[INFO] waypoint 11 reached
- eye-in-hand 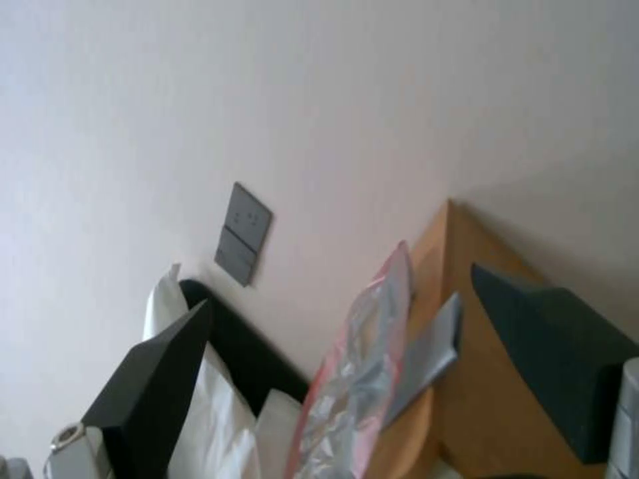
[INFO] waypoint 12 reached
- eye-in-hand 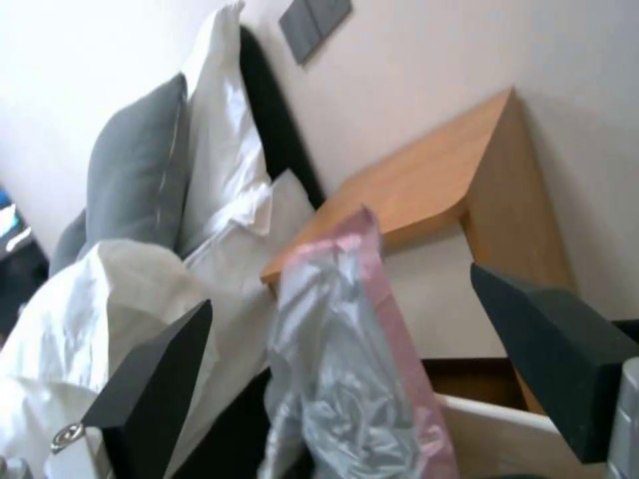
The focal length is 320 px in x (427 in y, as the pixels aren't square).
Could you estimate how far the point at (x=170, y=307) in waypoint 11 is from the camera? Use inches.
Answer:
About 28.9 in.
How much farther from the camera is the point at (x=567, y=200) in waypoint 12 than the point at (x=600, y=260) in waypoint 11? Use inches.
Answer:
4.9 in.
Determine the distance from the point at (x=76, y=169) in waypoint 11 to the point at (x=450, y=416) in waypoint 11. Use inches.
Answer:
About 37.5 in.
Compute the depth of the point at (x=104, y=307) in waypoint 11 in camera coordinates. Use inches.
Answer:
About 40.3 in.
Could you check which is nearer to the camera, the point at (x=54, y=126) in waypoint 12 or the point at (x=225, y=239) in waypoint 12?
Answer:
The point at (x=225, y=239) in waypoint 12.
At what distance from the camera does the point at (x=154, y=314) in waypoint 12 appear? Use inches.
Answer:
About 17.9 in.
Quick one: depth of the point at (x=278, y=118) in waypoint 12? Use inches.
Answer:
About 32.5 in.
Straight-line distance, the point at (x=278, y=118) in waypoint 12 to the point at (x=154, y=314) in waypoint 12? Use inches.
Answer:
About 19.8 in.
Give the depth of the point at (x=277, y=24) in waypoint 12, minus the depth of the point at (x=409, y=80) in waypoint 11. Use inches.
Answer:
12.3 in.
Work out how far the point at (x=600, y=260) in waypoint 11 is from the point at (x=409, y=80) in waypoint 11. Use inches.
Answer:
About 12.9 in.
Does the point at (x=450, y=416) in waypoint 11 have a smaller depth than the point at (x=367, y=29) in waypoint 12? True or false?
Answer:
True.
